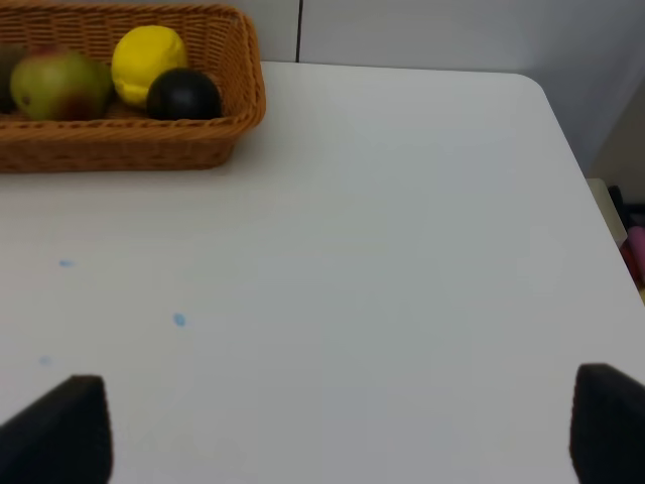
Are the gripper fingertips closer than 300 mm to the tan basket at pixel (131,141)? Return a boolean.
False
